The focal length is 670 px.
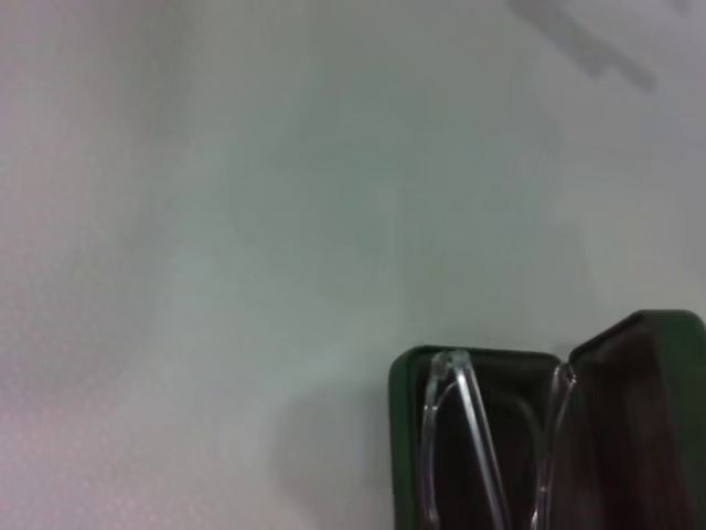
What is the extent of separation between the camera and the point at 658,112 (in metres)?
0.355

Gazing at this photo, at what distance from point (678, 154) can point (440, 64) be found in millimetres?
140

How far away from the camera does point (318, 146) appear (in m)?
0.265

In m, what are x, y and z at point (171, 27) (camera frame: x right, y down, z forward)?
(-0.072, -0.092, 0.258)

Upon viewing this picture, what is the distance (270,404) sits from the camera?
0.222 meters

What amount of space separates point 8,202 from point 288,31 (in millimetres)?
130

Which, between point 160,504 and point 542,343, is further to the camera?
point 542,343

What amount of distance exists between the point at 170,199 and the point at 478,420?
0.426 ft

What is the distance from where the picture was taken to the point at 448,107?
29.9 cm

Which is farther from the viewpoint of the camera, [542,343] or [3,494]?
[542,343]

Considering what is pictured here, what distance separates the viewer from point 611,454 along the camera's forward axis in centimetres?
22.5

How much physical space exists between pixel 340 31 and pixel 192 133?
0.284 ft

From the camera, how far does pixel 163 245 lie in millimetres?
227

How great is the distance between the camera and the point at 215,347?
8.74 inches

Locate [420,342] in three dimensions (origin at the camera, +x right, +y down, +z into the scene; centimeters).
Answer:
(2.3, 2.8, 25.2)

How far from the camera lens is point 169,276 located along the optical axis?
22.4 centimetres

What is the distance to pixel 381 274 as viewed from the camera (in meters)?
0.256

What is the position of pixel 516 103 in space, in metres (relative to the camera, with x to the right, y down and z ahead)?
(0.074, -0.078, 0.316)

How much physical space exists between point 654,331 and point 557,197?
0.118 m

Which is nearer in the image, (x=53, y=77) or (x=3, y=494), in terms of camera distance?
(x=3, y=494)

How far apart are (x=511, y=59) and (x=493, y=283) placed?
0.120 m
